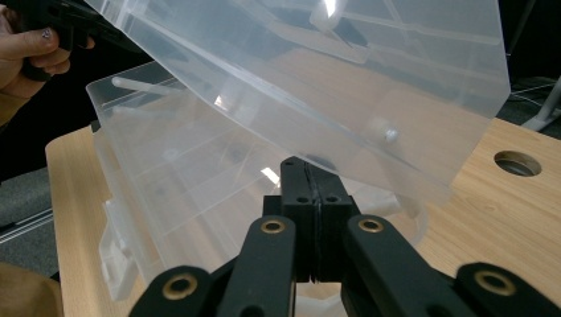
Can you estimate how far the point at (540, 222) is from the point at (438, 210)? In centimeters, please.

9.7 cm.

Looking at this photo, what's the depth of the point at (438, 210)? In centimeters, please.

32.3 cm.

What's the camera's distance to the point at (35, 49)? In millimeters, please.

307 mm.

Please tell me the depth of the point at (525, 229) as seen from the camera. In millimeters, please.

296 mm.

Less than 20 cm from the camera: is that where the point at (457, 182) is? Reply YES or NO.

NO.

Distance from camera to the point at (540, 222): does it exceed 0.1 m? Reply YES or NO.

YES.

